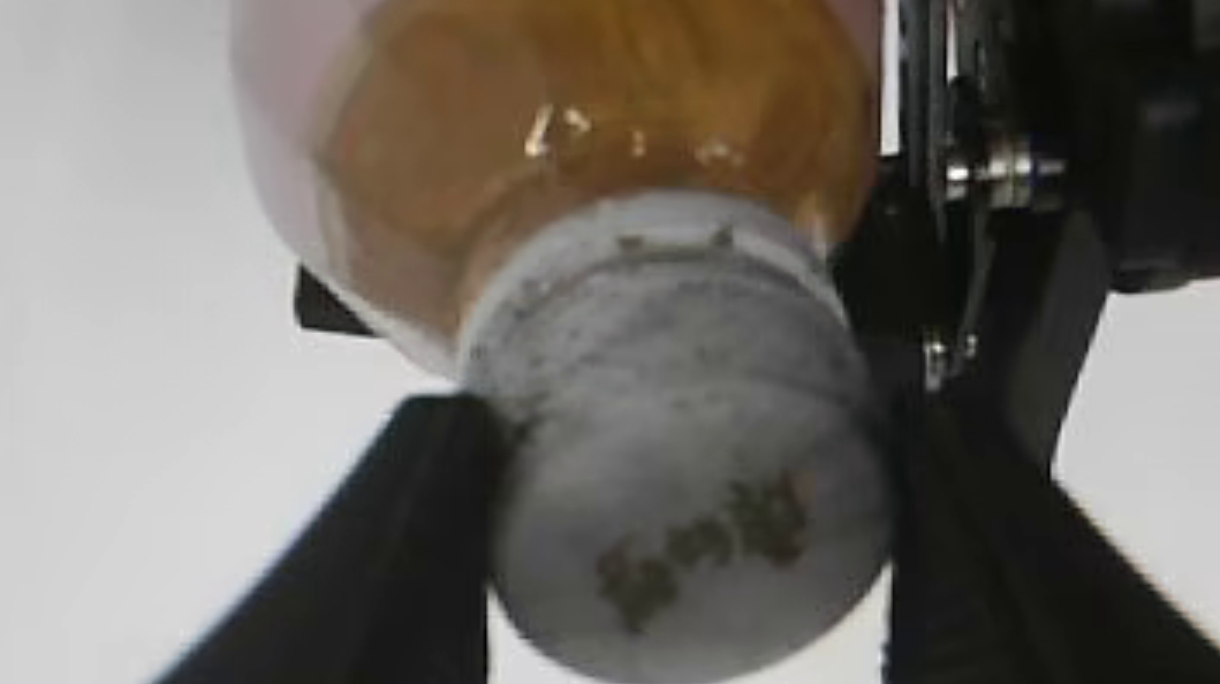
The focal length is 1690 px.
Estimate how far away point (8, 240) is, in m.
0.344
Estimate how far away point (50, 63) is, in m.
0.325
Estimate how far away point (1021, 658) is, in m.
0.084
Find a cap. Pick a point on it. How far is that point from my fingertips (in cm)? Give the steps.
Where the fingertips would meet: at (696, 533), depth ≈ 12.1 cm
Cap: at (679, 481), depth ≈ 10.9 cm
Ahead = object depth − fingertip depth = 10.9 − 12.1 = -1.2 cm
Right of the fingertips ≈ -0.1 cm
Down from the fingertips ≈ -0.6 cm
Distance = √(ahead² + right² + down²) = √((-1.2)² + (-0.1)² + (-0.6)²) = 1.3 cm
